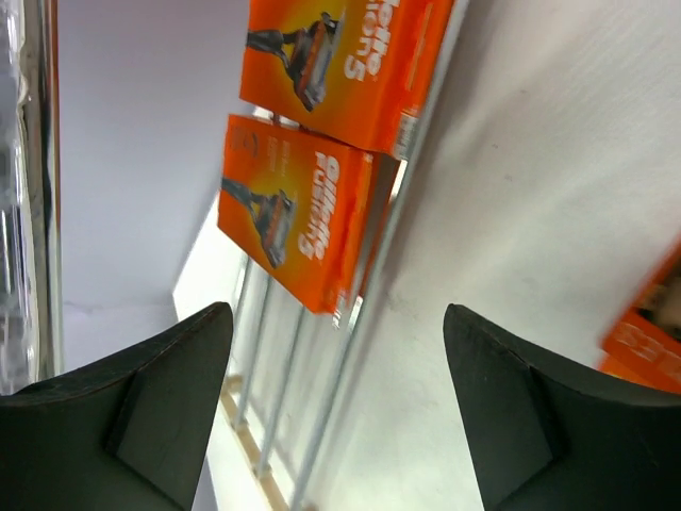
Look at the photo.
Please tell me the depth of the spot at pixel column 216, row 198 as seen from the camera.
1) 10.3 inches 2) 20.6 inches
2
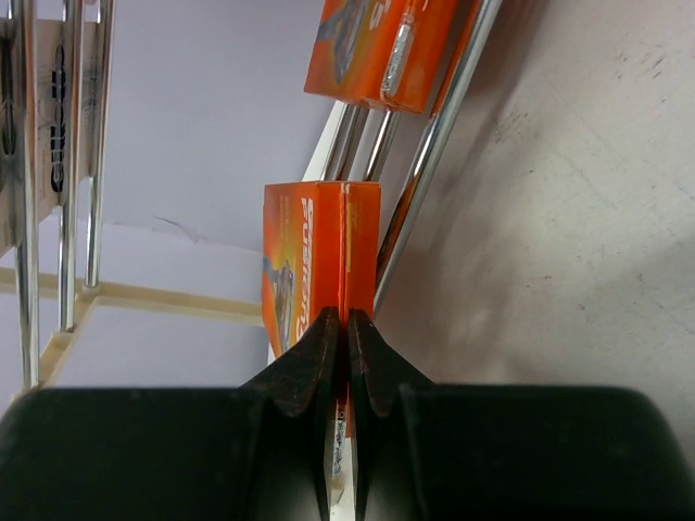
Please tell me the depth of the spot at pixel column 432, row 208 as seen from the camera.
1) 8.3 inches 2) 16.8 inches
1
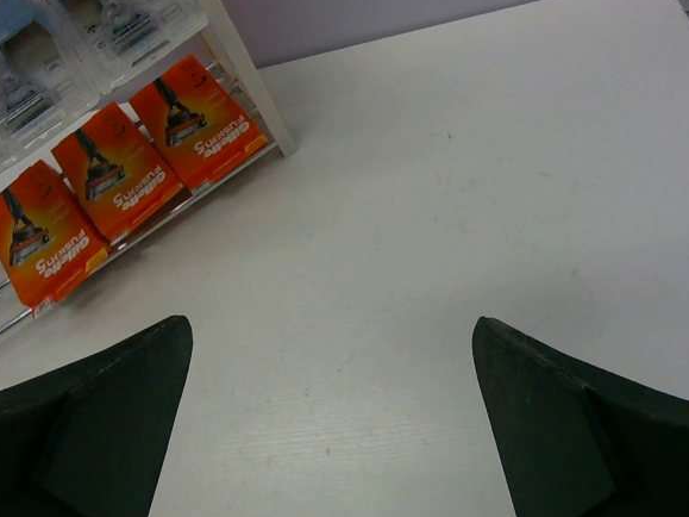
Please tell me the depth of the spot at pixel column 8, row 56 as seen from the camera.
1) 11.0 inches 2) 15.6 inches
2
